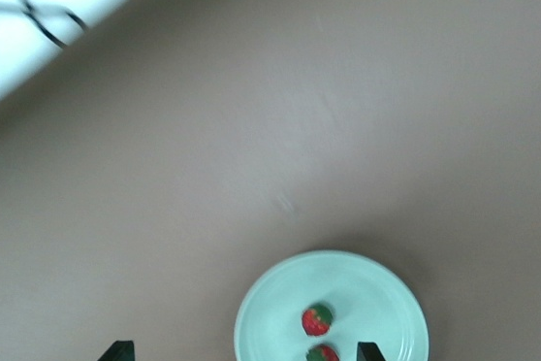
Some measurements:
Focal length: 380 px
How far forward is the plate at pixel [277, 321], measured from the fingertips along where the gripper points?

Roughly 0.24 metres

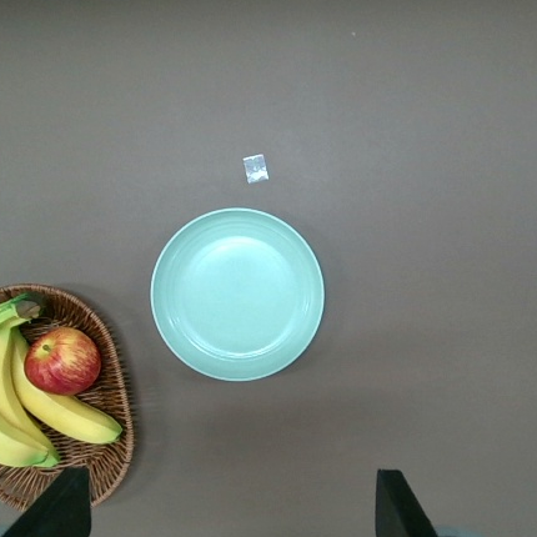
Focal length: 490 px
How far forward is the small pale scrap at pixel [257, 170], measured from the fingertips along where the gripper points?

Roughly 0.41 metres

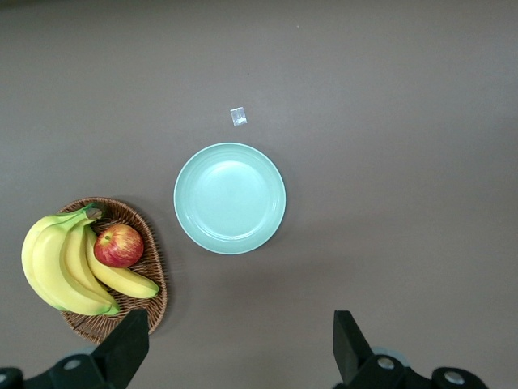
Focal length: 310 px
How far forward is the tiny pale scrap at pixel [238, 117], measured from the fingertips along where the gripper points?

Roughly 0.41 metres

